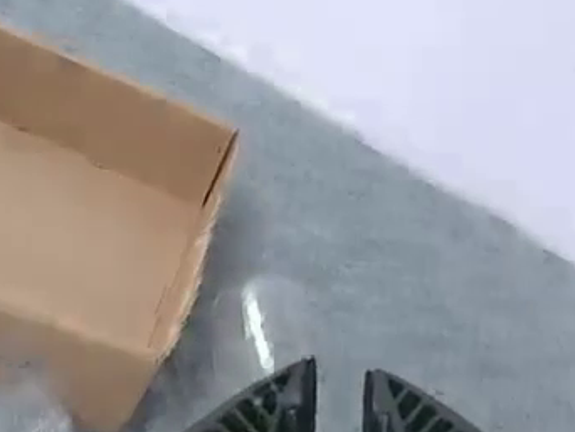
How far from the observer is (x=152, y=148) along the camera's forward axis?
46.2cm

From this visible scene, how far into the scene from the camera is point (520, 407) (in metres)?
0.491

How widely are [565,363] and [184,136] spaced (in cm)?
31.8

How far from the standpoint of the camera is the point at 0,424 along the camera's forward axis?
32.6 cm

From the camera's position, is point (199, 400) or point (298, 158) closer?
point (199, 400)

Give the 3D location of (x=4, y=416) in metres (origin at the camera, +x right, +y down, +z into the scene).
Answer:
(-0.114, 0.082, 0.328)

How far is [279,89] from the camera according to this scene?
63.4 centimetres

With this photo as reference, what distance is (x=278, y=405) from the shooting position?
0.119 meters

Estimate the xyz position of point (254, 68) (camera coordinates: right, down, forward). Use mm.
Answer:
(-26, -120, 630)

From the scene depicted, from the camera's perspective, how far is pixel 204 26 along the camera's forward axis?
2.040 feet

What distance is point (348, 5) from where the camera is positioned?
578 mm

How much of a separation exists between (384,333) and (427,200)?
16.0 centimetres

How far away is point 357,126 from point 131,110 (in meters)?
0.227

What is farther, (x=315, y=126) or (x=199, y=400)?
(x=315, y=126)

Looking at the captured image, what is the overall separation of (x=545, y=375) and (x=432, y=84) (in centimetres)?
23.9

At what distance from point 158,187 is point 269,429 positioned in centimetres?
37.7

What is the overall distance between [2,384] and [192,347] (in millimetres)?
103

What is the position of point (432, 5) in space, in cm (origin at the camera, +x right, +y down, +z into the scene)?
(10.7, -15.5, 55.5)

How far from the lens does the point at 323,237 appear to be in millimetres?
526

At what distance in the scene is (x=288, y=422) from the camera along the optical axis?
118 mm
